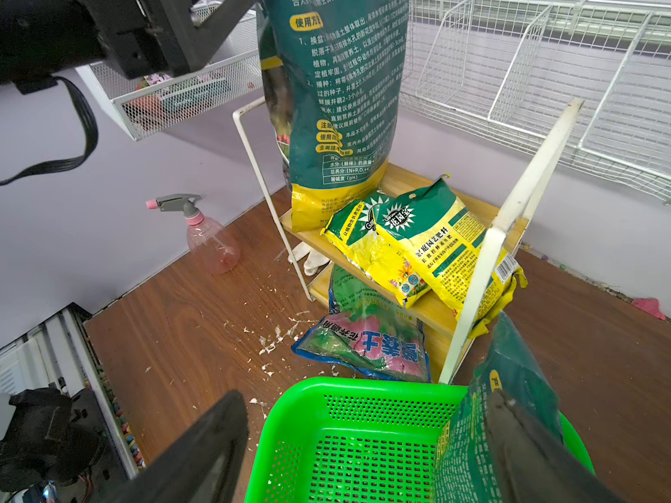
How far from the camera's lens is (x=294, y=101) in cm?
24.4

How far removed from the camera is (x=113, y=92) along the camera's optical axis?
0.43m

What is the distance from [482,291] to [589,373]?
0.40 m

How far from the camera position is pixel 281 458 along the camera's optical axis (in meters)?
0.37

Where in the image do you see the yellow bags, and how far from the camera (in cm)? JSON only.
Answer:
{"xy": [435, 245], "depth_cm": 28.4}

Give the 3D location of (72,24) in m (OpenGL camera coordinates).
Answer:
(-0.121, 0.098, -0.144)

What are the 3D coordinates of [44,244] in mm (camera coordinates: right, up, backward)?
(-520, 13, -572)

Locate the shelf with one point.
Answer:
[410, 178]

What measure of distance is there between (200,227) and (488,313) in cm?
53.2

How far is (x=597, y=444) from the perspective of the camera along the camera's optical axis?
1.209 feet

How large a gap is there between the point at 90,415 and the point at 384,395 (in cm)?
47.8

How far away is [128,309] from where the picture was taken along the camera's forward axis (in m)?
0.64

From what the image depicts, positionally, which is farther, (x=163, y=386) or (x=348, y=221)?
(x=163, y=386)

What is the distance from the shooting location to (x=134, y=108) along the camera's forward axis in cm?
44.1

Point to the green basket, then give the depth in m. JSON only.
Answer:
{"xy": [377, 411], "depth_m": 0.398}

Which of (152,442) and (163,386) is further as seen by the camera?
(163,386)

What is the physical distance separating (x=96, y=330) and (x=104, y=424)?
0.20m

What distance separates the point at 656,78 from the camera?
0.33 meters

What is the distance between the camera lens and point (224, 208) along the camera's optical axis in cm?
77.9

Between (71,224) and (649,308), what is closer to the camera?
(649,308)
